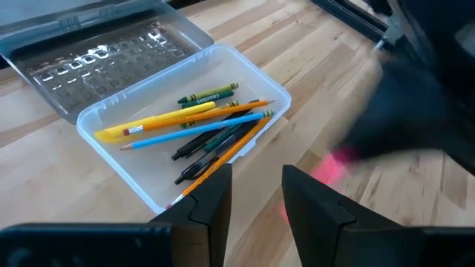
1. How far is the orange pencil @ <156, 125> from the end of the gripper fingers?
approximately 0.196 m
2. How far is the yellow pencil @ <111, 134> from the end of the gripper fingers?
approximately 0.205 m
3. How far is the thin blue pencil @ <225, 123> from the end of the gripper fingers?
approximately 0.192 m
